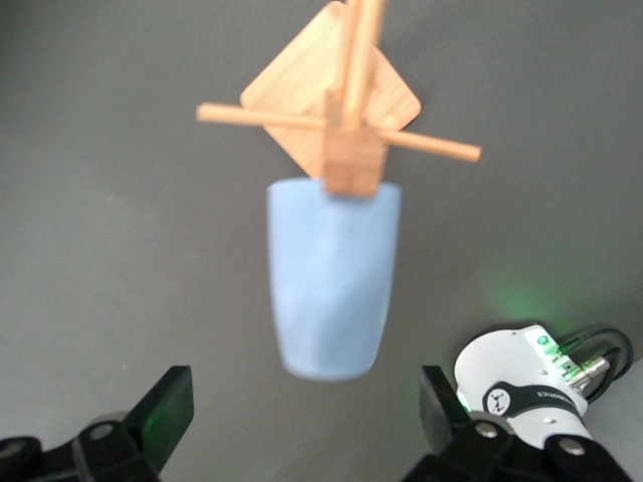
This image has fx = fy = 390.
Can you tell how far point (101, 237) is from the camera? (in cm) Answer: Roughly 54.6 cm from the viewpoint.
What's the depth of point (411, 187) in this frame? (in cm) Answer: Around 51.7 cm.
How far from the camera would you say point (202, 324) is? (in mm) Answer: Estimated at 607 mm.
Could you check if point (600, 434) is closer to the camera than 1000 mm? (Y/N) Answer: Y.
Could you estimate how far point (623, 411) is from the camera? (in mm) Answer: Around 665 mm.
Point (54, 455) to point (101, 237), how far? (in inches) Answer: About 19.9 in apart.
